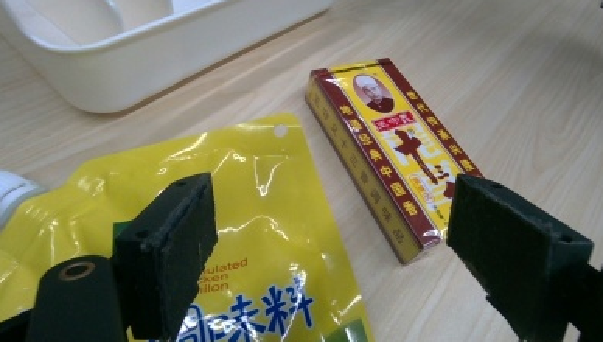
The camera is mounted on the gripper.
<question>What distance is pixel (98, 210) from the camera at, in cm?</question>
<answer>Roughly 14.5 cm.</answer>
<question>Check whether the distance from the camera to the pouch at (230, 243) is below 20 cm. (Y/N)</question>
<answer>Y.</answer>
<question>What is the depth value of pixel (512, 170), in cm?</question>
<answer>Roughly 21.9 cm.</answer>
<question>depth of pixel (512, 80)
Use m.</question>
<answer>Roughly 0.276 m.</answer>
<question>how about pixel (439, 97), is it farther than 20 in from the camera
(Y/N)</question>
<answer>N.</answer>
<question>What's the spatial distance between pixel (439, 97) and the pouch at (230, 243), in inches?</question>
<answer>Roughly 7.4 in.</answer>
